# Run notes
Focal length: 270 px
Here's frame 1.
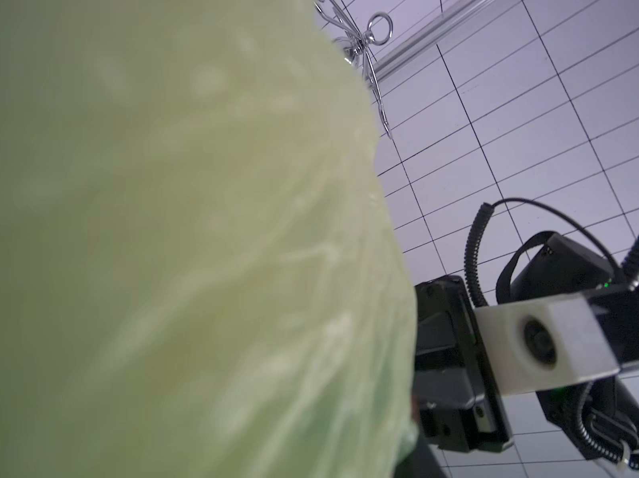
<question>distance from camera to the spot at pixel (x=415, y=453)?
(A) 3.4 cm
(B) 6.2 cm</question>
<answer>B</answer>
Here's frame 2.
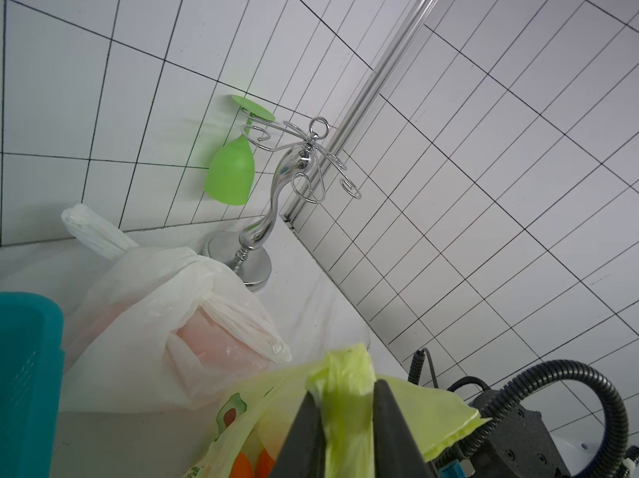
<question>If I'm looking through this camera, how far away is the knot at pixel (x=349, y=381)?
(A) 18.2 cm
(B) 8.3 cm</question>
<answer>B</answer>
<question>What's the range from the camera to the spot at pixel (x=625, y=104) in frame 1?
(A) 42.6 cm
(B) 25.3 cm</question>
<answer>A</answer>
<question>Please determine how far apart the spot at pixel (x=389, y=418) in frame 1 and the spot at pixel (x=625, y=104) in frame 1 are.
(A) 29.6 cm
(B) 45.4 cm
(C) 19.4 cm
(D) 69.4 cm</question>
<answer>D</answer>
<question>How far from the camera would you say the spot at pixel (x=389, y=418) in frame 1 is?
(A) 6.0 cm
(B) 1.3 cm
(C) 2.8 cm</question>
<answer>A</answer>
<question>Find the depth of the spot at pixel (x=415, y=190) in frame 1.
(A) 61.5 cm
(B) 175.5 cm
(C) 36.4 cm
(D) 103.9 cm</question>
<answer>A</answer>
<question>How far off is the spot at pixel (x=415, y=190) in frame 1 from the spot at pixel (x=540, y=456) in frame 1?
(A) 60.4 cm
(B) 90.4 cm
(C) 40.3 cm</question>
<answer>A</answer>
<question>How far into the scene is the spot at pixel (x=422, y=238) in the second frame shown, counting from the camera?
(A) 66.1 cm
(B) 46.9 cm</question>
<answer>A</answer>
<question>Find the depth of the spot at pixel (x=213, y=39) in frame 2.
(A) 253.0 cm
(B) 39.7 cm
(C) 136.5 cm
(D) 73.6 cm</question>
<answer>B</answer>
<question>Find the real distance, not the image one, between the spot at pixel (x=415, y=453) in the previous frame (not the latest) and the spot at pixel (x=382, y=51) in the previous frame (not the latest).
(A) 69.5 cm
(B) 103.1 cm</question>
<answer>A</answer>
